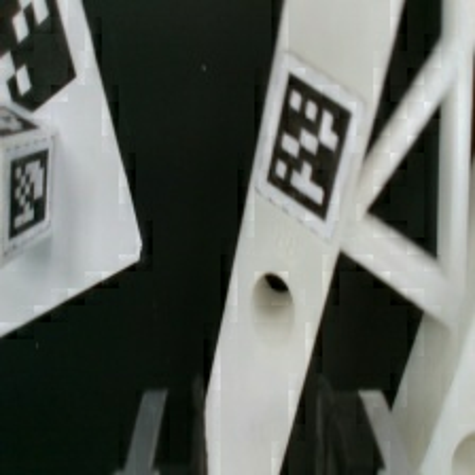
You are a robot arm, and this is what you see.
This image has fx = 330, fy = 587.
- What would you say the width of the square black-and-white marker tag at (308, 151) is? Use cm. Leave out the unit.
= 2.6
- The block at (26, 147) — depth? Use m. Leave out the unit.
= 0.140
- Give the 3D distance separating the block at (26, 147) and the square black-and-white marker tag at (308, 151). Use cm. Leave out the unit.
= 11.6
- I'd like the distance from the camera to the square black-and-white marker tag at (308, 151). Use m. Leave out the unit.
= 0.104
